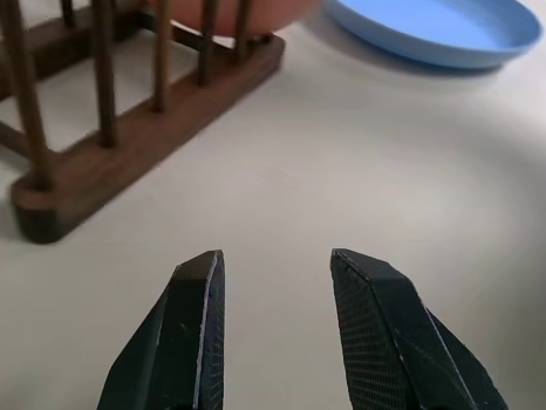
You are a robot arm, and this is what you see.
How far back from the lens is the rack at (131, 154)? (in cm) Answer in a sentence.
By my estimate, the rack at (131, 154) is 20.8 centimeters from the camera.
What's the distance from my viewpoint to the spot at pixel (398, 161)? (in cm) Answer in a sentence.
The camera is separated from the spot at pixel (398, 161) by 27.2 centimeters.
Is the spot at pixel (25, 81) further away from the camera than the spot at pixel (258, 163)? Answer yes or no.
no
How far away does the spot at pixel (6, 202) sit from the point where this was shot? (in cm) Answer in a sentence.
By my estimate, the spot at pixel (6, 202) is 19.4 centimeters from the camera.
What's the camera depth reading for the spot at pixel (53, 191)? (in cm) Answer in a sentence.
The spot at pixel (53, 191) appears at a camera distance of 18.0 centimeters.
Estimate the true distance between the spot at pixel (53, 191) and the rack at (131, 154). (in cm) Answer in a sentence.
The distance of the spot at pixel (53, 191) from the rack at (131, 154) is about 4.1 centimeters.
